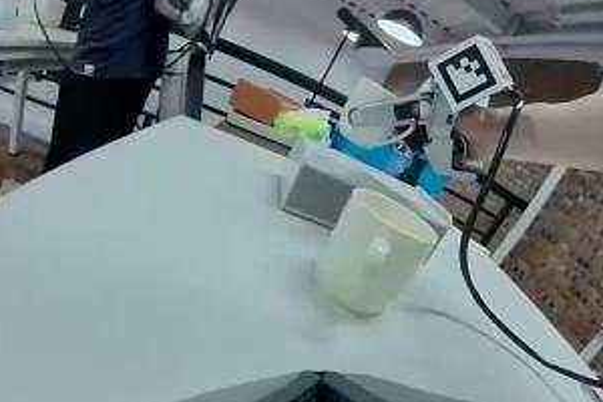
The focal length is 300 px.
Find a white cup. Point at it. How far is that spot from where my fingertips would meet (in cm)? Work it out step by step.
Where the fingertips would meet: at (337, 362), depth ~ 11.0 cm
White cup: at (378, 244), depth ~ 22.8 cm
Forward = object depth - fingertip depth = 22.8 - 11.0 = 11.8 cm
Right of the fingertips ~ 3.9 cm
Down from the fingertips ~ -3.7 cm
Straight-line distance = sqrt(forward**2 + right**2 + down**2) = sqrt(11.8**2 + 3.9**2 + (-3.7)**2) = 13.0 cm
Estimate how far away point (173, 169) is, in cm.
34.4
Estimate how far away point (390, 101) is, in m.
0.353
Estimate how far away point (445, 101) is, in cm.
32.0
